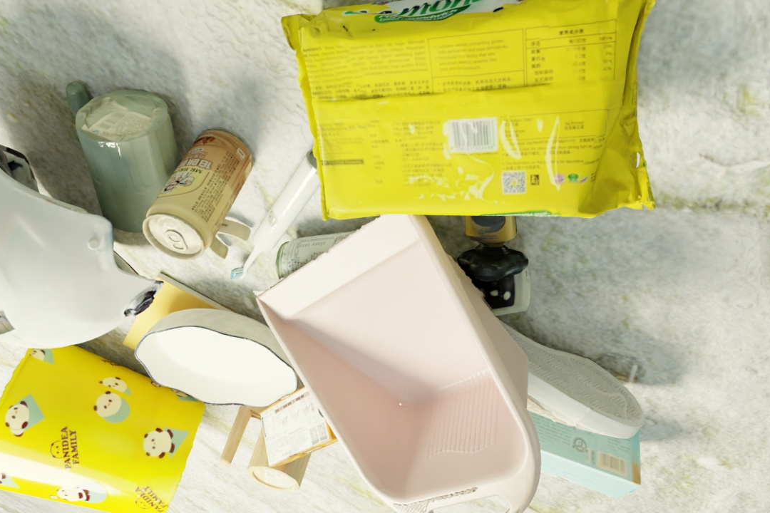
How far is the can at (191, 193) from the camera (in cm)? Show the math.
Opposite edges: (221, 130), (221, 258)
True size ≈ 11.3 cm
Size in the image = 258 - 130 = 128 px
Focal length ≈ 650 px
Depth = focal length · true size / size in the image = 650 · 11.3 / 128 = 57.4 cm
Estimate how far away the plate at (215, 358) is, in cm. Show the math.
Opposite edges: (135, 358), (294, 370)
True size ≈ 20.3 cm
Size in the image = √((294 - 135)² + (370 - 358)²) = 159 px
Depth = focal length · true size / size in the image = 650 · 20.3 / 159 = 83.0 cm
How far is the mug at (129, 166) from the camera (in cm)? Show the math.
Opposite edges: (81, 82), (119, 230)
True size ≈ 14.1 cm
Size in the image = √((119 - 81)² + (230 - 82)²) = 153 px
Depth = focal length · true size / size in the image = 650 · 14.1 / 153 = 59.9 cm
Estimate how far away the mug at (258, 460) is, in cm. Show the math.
Opposite edges: (228, 435), (307, 465)
True size ≈ 12.3 cm
Size in the image = √((307 - 228)² + (465 - 435)²) = 85 px
Depth = focal length · true size / size in the image = 650 · 12.3 / 85 = 94.1 cm
